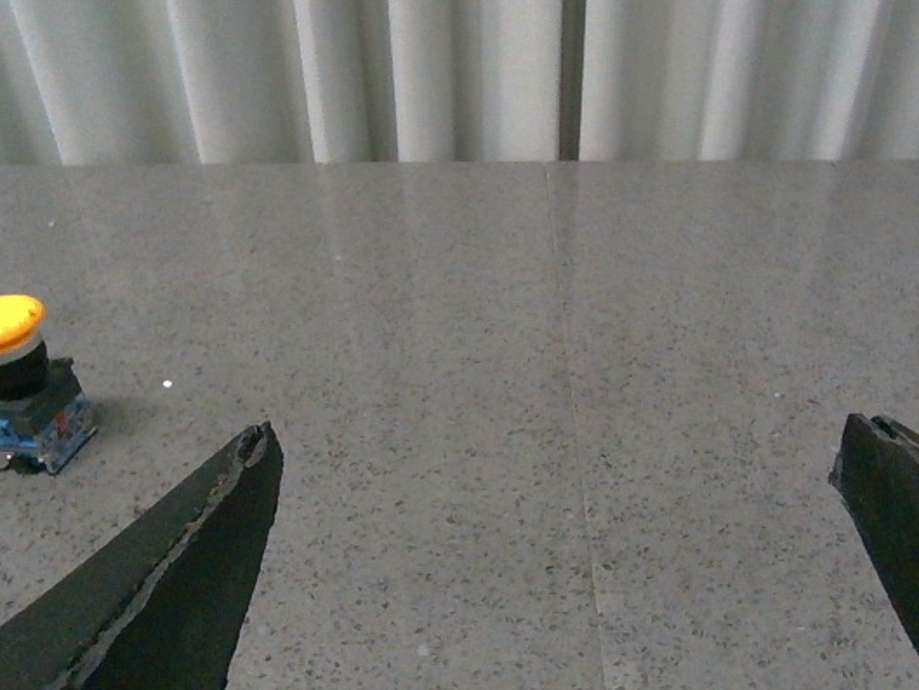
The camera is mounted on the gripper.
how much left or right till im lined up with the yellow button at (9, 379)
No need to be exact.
0.21 m to the left
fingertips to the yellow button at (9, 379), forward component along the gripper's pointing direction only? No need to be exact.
0.16 m
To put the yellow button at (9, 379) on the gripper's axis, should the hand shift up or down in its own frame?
down
